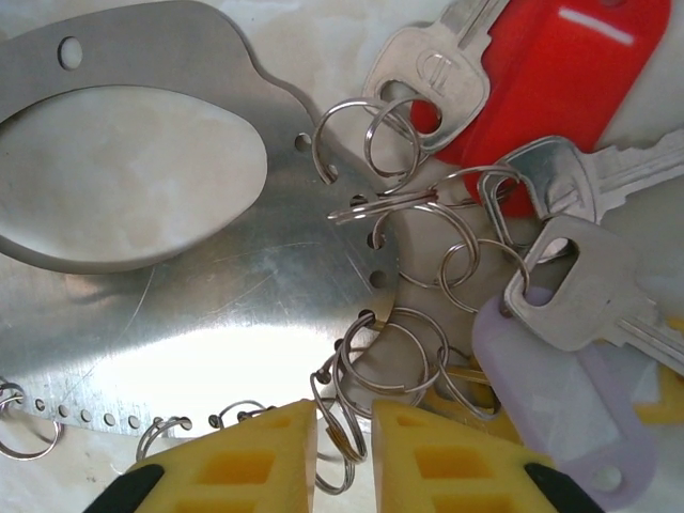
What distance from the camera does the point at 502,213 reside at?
8.9 centimetres

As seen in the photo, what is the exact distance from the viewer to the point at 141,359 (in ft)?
0.418

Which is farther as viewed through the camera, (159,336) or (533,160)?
(159,336)

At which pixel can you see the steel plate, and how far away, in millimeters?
(245, 289), 112 millimeters

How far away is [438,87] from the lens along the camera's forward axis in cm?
8.8

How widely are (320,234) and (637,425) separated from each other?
0.081 m

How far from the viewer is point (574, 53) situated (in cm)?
7.4

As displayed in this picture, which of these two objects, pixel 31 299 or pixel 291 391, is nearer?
pixel 291 391

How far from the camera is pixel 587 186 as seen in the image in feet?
0.273

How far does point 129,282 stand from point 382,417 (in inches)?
3.39

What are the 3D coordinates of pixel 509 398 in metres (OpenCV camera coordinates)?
(0.038, 0.031, 0.095)

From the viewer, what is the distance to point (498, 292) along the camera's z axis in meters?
0.093

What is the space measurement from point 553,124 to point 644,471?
0.076 m

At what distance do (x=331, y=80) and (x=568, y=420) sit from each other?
93mm

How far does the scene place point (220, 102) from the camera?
105 millimetres

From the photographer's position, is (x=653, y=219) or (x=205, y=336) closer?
(x=653, y=219)

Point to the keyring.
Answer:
(460,263)

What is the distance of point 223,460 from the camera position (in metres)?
0.070

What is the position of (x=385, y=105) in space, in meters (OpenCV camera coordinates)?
(0.010, -0.035, 0.093)
